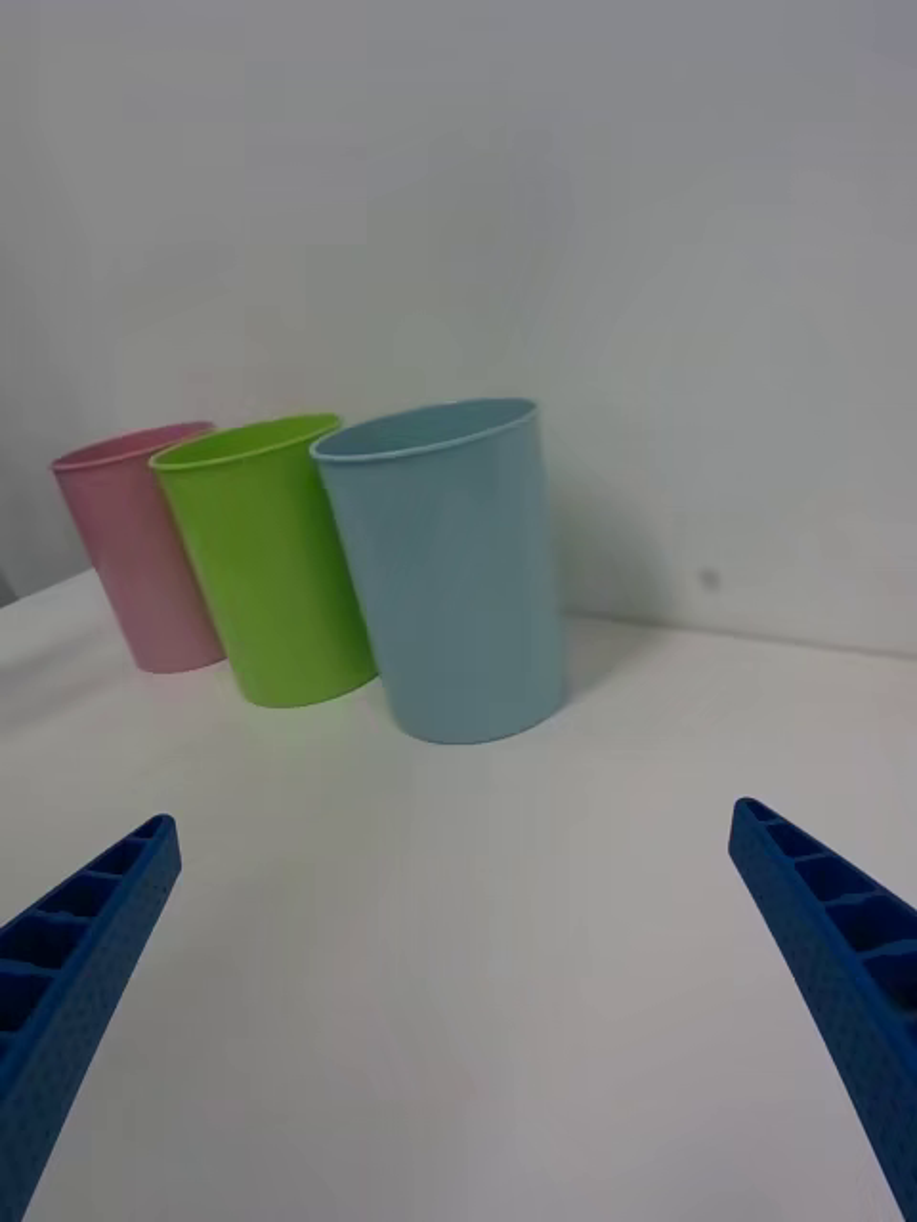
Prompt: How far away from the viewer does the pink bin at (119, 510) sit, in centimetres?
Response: About 66 cm from the camera.

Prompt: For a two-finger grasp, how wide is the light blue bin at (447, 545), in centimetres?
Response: That'd be about 13 cm.

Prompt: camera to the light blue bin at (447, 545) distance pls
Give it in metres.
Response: Looks like 0.47 m.

